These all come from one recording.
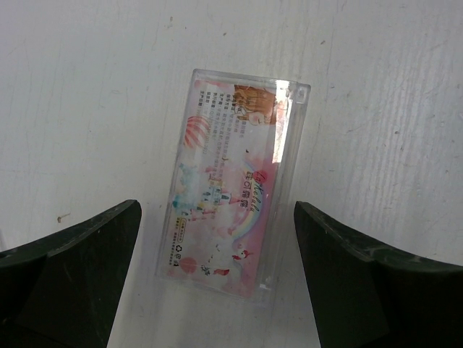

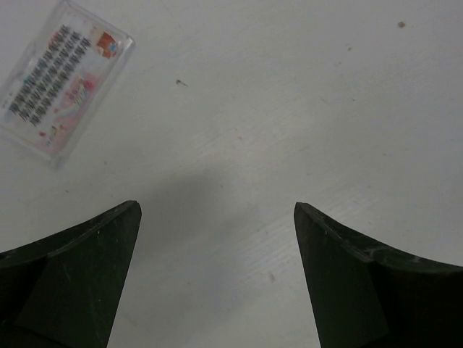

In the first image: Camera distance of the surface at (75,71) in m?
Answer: 0.179 m
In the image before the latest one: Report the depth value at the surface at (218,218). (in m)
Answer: 0.150 m
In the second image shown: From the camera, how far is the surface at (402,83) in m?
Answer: 0.253 m
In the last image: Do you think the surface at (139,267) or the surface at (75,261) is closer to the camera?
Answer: The surface at (75,261)
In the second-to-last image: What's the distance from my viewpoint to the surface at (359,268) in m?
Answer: 0.078 m
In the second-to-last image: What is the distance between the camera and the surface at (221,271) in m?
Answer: 0.155 m
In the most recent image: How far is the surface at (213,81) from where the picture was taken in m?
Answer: 0.237 m
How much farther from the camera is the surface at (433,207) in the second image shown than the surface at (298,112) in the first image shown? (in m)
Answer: 0.099 m
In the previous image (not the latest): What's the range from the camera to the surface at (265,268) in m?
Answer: 0.155 m
